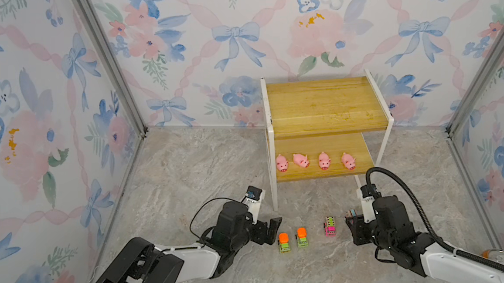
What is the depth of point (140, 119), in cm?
121.3
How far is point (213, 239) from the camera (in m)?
0.738
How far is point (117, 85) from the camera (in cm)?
106.8
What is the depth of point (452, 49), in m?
1.013
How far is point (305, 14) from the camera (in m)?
0.929
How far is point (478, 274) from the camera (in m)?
0.521
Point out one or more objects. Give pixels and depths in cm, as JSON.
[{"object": "pink toy pig", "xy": [348, 161], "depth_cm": 89.8}, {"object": "pink green toy truck", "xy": [331, 230], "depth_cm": 94.1}]
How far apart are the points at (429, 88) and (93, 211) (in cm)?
114.4
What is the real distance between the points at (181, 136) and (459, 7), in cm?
97.3
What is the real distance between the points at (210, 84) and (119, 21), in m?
0.317
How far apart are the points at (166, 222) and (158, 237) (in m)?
0.050
